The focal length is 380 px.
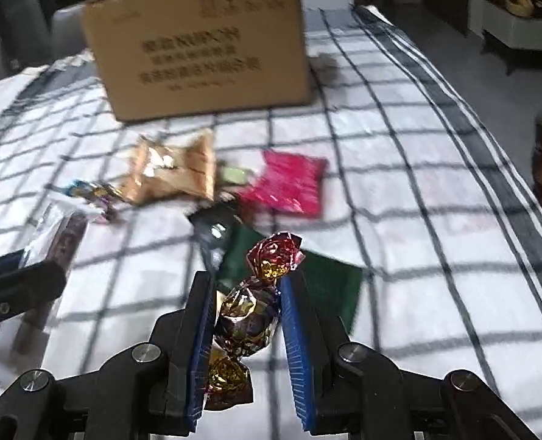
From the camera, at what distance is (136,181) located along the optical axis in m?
0.30

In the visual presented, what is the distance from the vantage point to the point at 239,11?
315mm

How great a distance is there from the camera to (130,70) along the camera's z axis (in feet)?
1.20

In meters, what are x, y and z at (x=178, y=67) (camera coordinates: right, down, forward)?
(-0.096, -0.159, 0.362)

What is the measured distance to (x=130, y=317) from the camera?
234mm

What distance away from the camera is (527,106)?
63.16 inches

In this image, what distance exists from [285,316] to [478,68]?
2.43 metres

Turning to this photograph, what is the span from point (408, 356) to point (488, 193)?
0.510 ft

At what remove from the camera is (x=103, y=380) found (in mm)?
70

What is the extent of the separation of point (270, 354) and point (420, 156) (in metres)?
0.21

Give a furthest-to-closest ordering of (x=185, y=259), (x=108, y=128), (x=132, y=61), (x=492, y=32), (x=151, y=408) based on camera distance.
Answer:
(x=492, y=32) → (x=108, y=128) → (x=132, y=61) → (x=185, y=259) → (x=151, y=408)

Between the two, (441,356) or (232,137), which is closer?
(441,356)

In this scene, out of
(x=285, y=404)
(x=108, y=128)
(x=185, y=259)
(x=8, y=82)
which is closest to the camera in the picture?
(x=285, y=404)

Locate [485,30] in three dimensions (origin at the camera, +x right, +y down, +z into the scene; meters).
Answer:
(1.473, -1.216, 1.985)

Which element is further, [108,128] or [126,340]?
[108,128]

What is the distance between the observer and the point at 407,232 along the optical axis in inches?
10.09

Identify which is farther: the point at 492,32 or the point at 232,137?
the point at 492,32

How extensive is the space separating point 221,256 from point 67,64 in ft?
2.29

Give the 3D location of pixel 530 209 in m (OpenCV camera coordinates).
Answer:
(0.206, -0.003, 0.247)

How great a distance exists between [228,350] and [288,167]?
189 mm

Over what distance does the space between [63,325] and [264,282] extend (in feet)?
0.61

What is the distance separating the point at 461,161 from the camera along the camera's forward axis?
0.979 feet

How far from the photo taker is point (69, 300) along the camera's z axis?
9.73 inches
